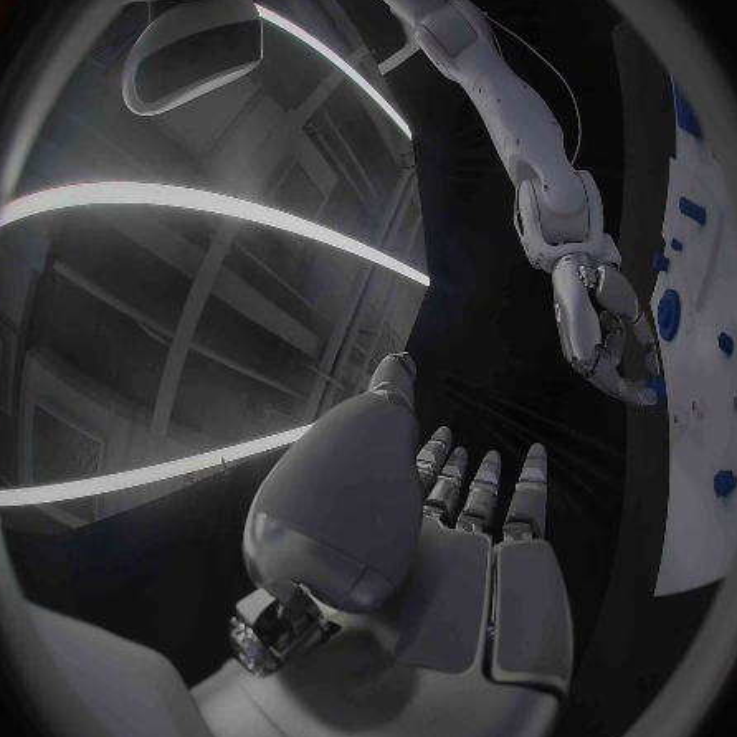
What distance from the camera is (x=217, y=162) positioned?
150.1 cm

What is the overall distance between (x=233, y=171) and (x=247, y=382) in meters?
1.781

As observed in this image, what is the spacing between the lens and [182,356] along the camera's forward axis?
1.475 m

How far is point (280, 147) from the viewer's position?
1.866 metres

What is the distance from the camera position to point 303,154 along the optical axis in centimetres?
205.0

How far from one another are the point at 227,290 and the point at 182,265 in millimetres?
480

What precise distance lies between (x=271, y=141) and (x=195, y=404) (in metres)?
2.369

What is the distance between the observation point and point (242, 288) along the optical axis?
1.982 m

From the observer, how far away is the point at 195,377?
6.264 feet

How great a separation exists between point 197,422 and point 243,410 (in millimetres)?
543

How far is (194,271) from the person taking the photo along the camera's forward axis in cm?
156.6

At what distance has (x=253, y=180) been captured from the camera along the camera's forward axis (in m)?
1.785

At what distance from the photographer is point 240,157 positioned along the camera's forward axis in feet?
5.359

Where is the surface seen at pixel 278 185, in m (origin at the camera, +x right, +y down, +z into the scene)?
(-0.955, -1.549, 1.969)

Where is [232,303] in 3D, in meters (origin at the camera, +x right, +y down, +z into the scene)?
(-1.349, -0.523, 1.949)

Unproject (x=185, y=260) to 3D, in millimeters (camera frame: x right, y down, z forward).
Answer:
(-1596, -767, 1497)
